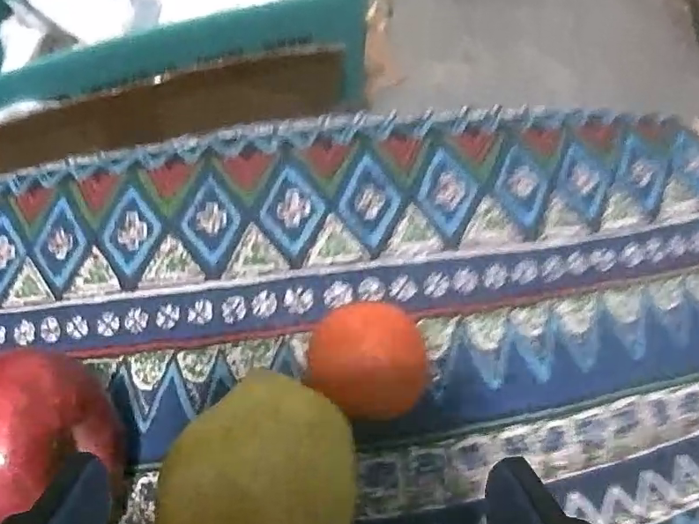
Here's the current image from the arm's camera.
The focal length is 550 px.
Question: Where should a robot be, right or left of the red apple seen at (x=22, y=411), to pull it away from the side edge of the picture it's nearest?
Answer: right

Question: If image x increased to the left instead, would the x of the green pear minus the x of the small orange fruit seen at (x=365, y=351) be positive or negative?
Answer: positive

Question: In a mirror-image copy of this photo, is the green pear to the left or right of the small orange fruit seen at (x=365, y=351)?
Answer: right

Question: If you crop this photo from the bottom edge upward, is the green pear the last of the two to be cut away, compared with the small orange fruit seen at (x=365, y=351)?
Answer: no

